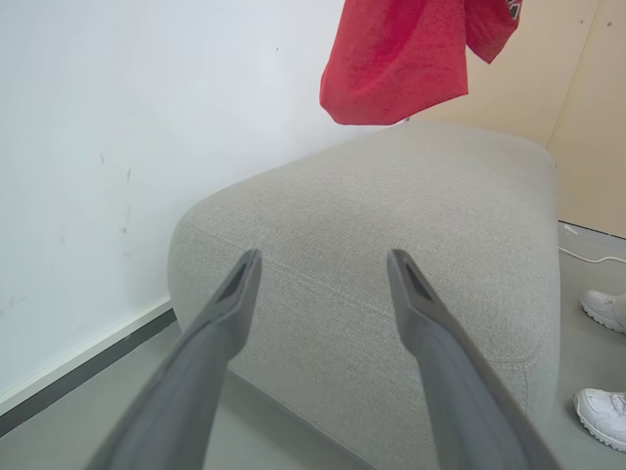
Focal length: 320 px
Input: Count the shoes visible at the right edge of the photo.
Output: There are two shoes visible at the right edge.
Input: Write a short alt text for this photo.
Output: A red cloth hangs above a grey upholstered seat beside a white wall, with a gripper's two fingers in the foreground.
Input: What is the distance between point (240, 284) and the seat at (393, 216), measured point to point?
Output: Close to 39.6 centimeters.
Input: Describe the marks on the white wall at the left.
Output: The white wall has a few faint greyish smudges and scuffs.
